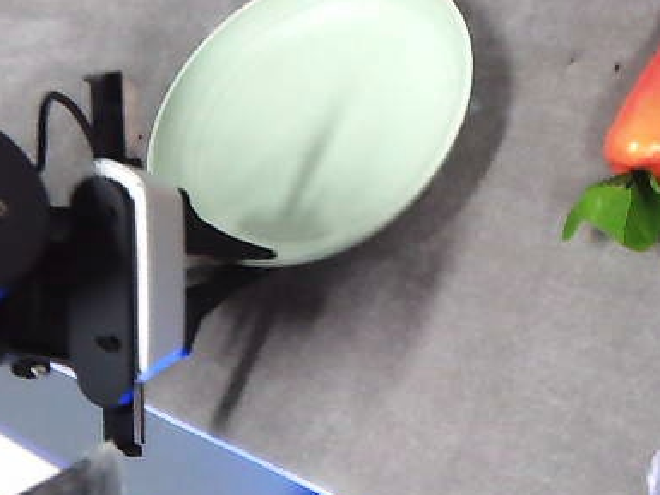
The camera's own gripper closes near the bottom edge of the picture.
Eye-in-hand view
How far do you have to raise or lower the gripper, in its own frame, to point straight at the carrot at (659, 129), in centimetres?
2.9 cm up
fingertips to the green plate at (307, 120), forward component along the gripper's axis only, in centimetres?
36.4 cm
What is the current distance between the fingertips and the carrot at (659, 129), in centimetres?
26.2 cm
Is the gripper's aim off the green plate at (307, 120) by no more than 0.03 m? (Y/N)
N
